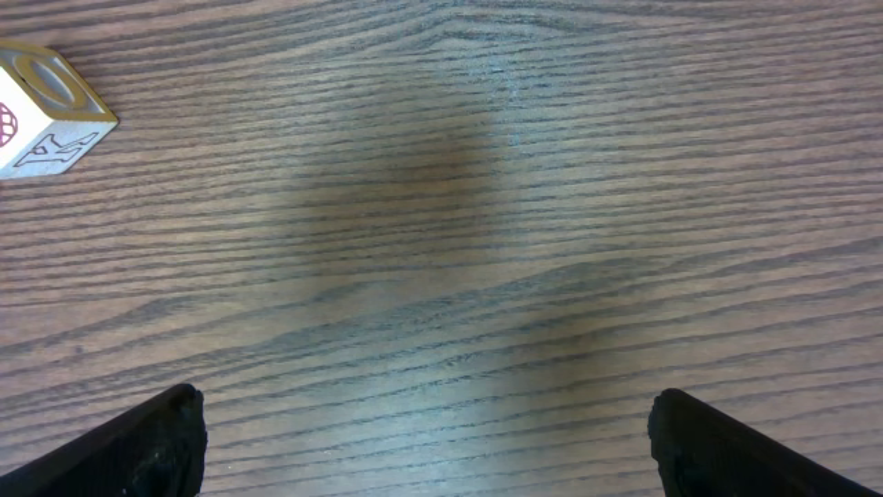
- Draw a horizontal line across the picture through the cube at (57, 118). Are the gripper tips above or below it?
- below
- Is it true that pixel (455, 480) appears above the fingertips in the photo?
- no
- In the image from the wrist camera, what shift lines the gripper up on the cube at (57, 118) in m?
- left: 0.113 m / up: 0.051 m
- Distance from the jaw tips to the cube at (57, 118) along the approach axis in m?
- about 0.062 m
